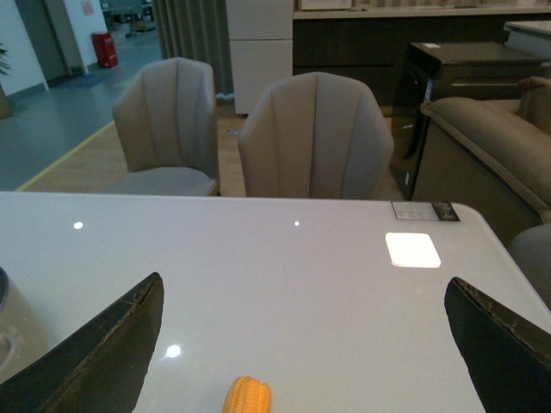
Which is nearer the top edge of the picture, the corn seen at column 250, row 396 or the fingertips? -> the fingertips
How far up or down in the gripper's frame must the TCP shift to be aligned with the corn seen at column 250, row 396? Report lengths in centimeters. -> 28.4 cm down
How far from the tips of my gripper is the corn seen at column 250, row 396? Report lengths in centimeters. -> 31.8 cm
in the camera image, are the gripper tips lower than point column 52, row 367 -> no
